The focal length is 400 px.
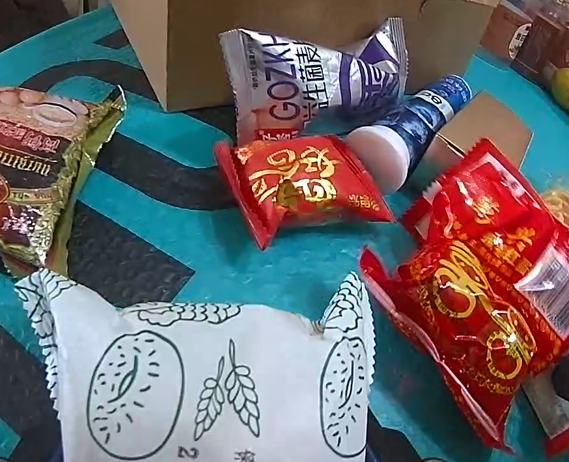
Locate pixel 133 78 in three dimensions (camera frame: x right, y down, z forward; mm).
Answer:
(-86, -94, 215)

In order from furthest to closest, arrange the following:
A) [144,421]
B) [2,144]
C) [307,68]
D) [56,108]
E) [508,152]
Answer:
[508,152], [307,68], [56,108], [2,144], [144,421]

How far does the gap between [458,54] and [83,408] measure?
304 millimetres

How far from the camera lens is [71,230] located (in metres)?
0.142

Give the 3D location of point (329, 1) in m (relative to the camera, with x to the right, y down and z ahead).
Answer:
(0.028, -0.118, 0.181)

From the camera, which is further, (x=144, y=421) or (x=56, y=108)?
(x=56, y=108)

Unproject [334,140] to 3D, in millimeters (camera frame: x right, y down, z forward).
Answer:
(22, -38, 166)

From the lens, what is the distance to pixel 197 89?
196mm

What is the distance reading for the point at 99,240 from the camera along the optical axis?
0.465 feet

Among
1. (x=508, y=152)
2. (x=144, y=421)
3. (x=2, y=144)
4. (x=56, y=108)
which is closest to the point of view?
(x=144, y=421)

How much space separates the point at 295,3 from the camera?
0.177m

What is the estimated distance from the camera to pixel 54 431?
69 mm

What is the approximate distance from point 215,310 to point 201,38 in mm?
145

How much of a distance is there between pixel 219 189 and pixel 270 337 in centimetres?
9.9

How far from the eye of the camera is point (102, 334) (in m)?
0.074

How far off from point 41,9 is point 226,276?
799 millimetres

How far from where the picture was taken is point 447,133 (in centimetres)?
17.6

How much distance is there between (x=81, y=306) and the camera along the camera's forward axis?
3.04 inches

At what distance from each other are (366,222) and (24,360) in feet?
0.486

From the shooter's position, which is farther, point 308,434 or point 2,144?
point 2,144

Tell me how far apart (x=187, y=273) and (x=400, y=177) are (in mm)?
100

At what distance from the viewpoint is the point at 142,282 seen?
0.135 metres
